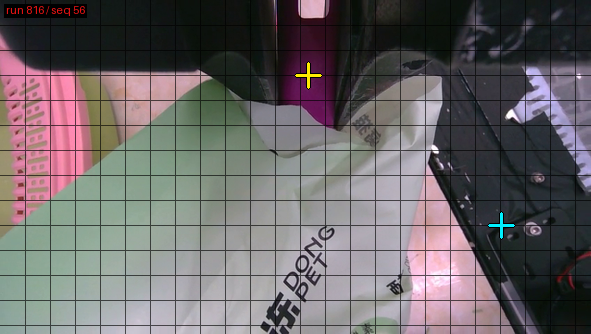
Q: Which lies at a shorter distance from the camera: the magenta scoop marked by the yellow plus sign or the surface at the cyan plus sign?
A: the magenta scoop marked by the yellow plus sign
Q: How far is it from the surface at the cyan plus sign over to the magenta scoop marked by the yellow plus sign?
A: 28.6 cm
